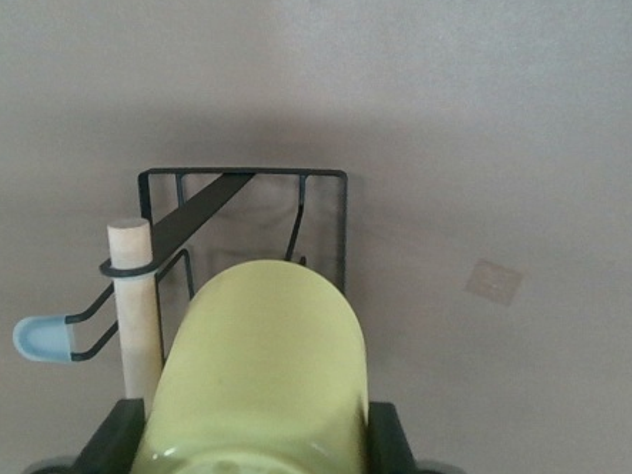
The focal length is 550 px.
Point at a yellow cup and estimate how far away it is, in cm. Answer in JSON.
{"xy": [250, 470], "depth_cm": 11.7}
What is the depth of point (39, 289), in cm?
39.5
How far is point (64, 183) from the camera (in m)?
0.37
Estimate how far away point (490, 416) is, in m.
0.37
